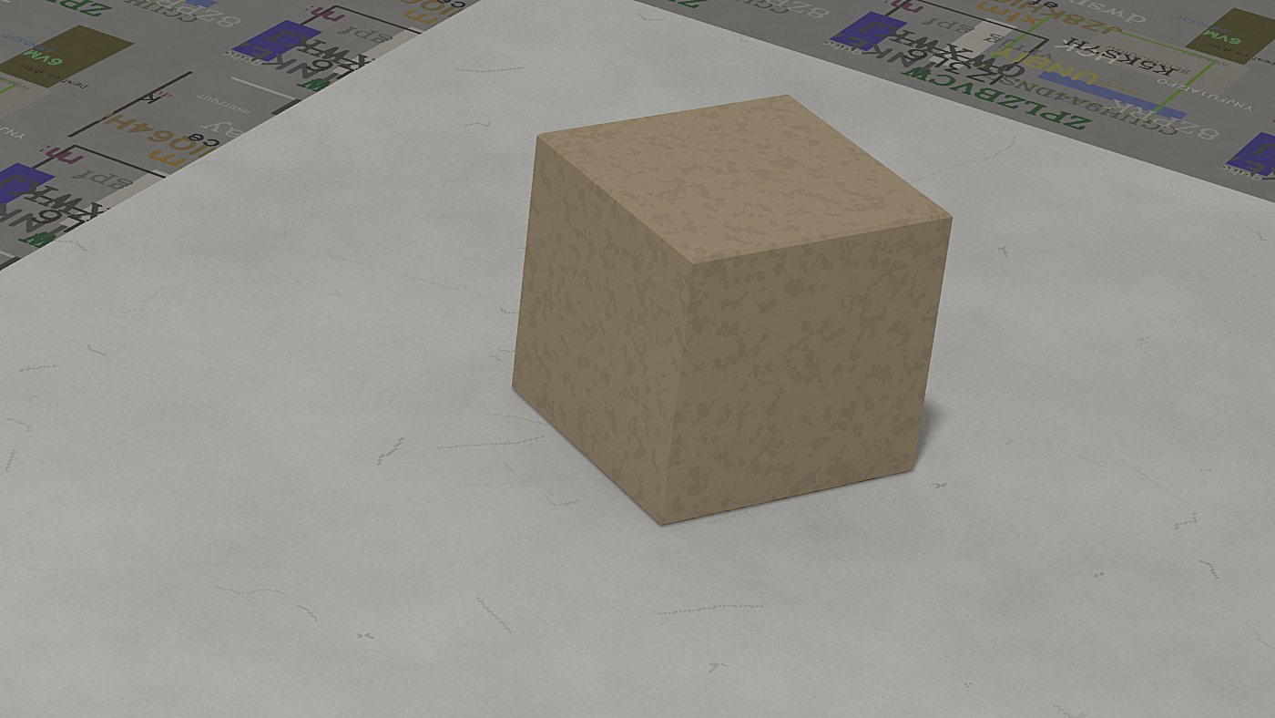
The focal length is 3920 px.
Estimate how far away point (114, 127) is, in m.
2.786
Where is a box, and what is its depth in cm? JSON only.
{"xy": [728, 305], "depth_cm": 80.2}
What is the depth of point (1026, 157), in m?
1.006
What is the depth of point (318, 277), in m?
0.906
